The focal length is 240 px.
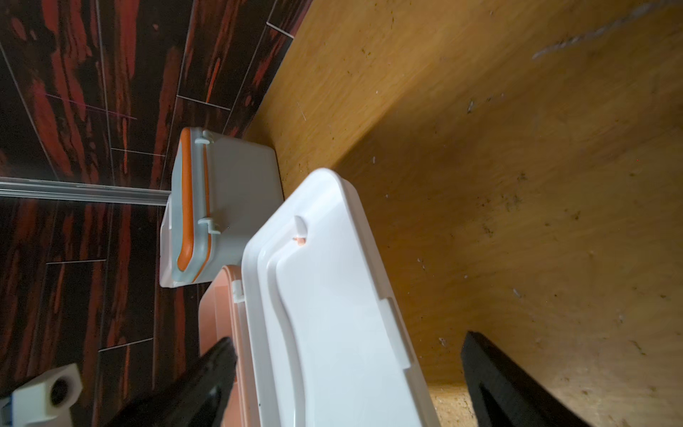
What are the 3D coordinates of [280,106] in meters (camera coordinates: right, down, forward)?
(-0.131, -0.195, 0.477)

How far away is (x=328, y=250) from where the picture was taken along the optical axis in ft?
0.62

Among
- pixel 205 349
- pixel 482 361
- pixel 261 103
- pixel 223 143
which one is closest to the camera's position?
pixel 482 361

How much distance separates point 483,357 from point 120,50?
0.64 meters

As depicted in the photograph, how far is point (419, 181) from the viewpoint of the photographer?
23.2cm

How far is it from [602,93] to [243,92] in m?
0.61

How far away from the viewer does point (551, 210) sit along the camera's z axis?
0.16 meters

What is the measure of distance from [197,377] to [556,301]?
19.9 cm

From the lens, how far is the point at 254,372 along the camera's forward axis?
219mm

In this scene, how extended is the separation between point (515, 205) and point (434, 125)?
95 millimetres

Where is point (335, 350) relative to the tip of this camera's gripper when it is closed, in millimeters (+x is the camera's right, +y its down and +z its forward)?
(-8, 45, 81)

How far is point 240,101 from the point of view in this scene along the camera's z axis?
581mm

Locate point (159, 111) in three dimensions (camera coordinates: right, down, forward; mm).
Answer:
(-427, -214, 544)

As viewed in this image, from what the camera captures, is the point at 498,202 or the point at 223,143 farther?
the point at 223,143

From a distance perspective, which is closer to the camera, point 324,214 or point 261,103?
point 324,214

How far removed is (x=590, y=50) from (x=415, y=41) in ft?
0.47

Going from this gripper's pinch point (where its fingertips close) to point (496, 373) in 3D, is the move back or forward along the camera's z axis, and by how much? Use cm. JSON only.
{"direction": "back", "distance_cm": 1.9}

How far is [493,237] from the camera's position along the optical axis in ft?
0.60

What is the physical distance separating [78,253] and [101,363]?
29.0cm

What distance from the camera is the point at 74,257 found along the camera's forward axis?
66.8 cm

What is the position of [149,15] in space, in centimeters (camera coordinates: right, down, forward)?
(-31.8, -29.7, 38.6)

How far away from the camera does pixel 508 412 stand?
7.3 centimetres

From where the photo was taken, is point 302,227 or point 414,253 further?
point 414,253

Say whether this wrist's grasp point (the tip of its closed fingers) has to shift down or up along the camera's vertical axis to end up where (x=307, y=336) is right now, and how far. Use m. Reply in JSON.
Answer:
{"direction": "down", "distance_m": 0.047}

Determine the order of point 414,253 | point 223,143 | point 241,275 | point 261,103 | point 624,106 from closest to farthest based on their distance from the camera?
point 624,106 < point 414,253 < point 241,275 < point 223,143 < point 261,103

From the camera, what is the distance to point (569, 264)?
0.15 metres

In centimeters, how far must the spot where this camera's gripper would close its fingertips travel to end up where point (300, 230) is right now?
12.5
